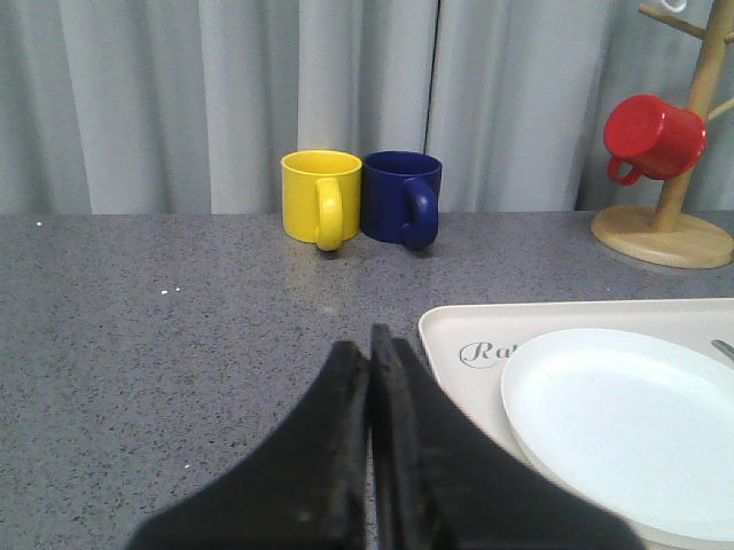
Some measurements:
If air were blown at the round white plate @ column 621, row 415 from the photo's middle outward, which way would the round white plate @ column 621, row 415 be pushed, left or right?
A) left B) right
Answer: B
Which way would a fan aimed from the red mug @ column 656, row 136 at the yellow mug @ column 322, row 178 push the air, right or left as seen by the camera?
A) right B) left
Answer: B
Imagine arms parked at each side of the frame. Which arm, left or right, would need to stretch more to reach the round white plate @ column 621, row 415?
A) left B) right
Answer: A
